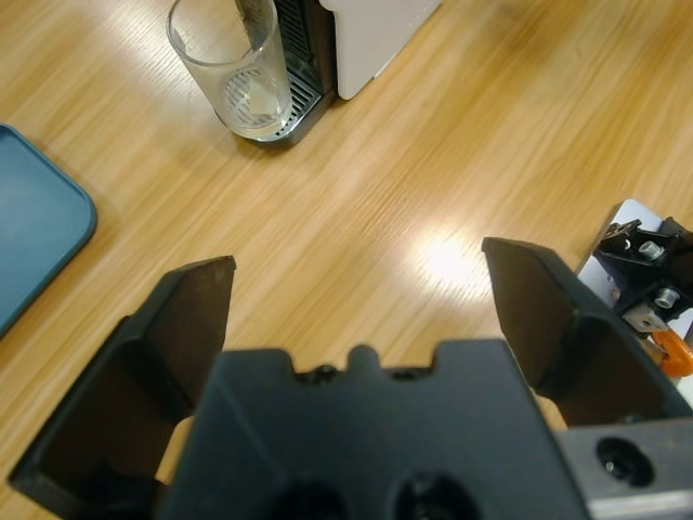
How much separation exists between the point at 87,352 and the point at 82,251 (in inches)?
3.56

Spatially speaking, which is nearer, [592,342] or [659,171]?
[592,342]

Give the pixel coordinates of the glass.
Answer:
(233, 65)

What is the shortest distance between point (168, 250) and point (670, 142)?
516mm

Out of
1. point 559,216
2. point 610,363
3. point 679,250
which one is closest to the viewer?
point 610,363

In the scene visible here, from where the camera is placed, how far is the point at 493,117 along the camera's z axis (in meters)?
0.325

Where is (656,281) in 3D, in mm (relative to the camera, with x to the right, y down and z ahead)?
(248, 0, 259)

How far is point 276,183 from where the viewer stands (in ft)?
1.004

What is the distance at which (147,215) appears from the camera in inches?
11.67

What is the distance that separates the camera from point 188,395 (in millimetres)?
87

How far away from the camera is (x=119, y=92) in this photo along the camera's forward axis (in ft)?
1.035

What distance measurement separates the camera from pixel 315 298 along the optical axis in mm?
289

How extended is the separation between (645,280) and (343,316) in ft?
0.847

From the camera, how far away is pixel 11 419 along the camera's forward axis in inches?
10.33

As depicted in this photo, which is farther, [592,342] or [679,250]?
[679,250]

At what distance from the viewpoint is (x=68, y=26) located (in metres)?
0.327

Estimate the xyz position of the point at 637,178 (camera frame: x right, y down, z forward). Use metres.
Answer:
(0.285, -0.103, 0.319)

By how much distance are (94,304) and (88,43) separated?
277 millimetres
